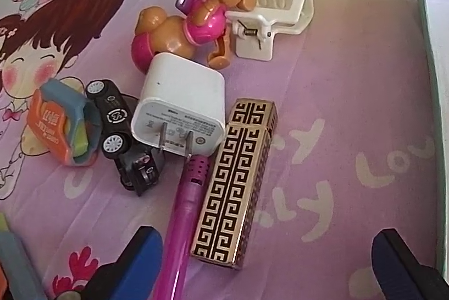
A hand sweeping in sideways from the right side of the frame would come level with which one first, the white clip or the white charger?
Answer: the white clip
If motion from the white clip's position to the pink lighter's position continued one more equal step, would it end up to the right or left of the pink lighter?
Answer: left
